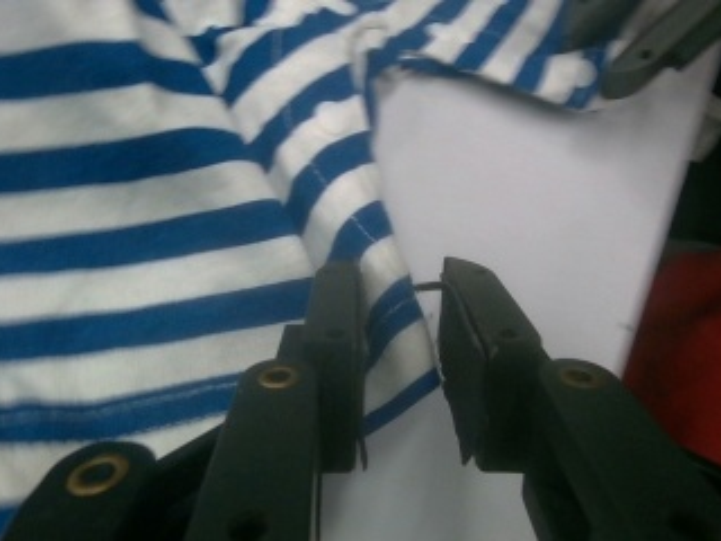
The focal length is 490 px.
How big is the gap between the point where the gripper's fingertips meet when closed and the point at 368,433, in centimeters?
3.2

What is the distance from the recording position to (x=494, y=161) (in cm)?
16.4

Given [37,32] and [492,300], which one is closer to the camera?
[492,300]

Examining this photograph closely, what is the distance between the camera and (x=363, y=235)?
0.115 metres

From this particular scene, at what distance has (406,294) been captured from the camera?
0.356 ft

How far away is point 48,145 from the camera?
103 mm

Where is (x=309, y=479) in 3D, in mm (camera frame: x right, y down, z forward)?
(-5, 22, 52)

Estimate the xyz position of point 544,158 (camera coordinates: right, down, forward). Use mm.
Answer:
(64, -39, 172)

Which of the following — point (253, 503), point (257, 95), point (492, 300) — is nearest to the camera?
point (253, 503)

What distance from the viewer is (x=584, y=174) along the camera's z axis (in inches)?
6.90

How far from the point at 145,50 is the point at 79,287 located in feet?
0.231

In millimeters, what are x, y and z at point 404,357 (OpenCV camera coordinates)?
(9, 18, 103)

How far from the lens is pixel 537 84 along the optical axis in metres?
0.171

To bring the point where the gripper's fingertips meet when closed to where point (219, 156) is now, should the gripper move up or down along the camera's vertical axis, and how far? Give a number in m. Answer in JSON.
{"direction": "up", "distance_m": 0.037}

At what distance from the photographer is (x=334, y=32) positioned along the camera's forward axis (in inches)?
5.31

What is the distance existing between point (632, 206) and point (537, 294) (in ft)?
0.205

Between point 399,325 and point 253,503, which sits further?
point 399,325

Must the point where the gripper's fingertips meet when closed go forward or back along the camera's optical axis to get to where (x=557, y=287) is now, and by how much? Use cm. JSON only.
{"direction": "forward", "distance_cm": 3.6}

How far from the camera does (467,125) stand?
0.166 meters

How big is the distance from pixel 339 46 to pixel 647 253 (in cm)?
12.3

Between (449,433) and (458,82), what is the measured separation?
11.9 centimetres

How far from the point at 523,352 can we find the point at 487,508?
0.200 ft

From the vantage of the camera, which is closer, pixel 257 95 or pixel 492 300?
pixel 492 300

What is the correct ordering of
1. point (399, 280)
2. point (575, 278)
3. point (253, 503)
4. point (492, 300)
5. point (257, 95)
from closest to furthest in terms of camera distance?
point (253, 503) < point (492, 300) < point (399, 280) < point (257, 95) < point (575, 278)

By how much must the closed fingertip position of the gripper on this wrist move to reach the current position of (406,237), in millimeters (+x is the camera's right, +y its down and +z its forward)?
(5, -17, 27)

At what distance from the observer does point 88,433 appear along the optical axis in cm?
9.1

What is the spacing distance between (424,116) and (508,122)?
0.033 metres
